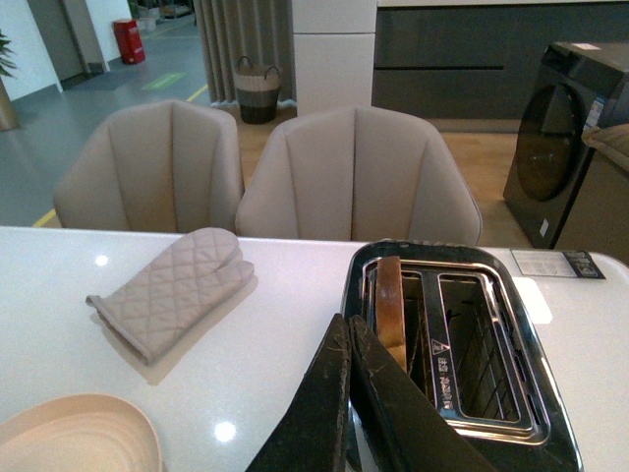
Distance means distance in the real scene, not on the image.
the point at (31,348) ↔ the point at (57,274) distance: 17 centimetres
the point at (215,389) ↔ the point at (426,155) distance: 61 centimetres
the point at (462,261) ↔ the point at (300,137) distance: 55 centimetres
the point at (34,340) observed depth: 55 centimetres
